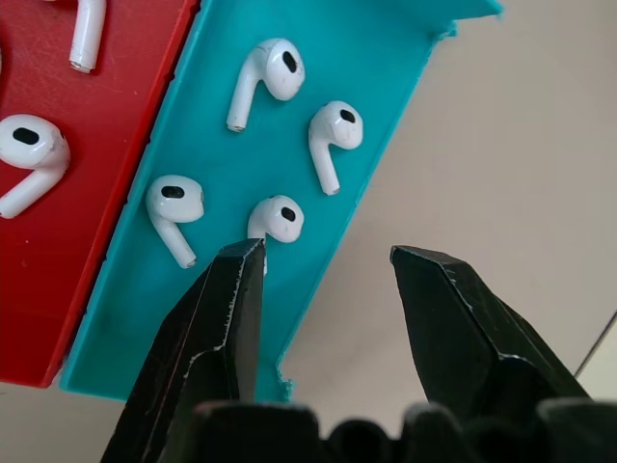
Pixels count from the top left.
Point to a shallow blue tray, then give the depth in mm.
Answer:
column 366, row 58, 128 mm
